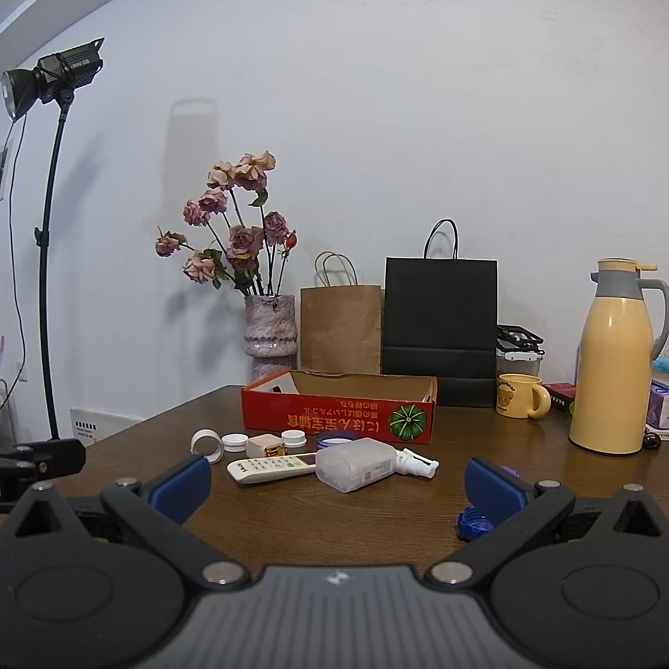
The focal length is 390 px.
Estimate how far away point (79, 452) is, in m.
0.17
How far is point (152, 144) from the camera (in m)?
1.03
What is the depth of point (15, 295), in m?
1.25
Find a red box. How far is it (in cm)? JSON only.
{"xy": [374, 405], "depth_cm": 60.8}
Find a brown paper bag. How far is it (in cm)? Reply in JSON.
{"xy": [339, 318], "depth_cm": 92.4}
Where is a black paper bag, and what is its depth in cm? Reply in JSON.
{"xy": [441, 306], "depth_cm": 82.3}
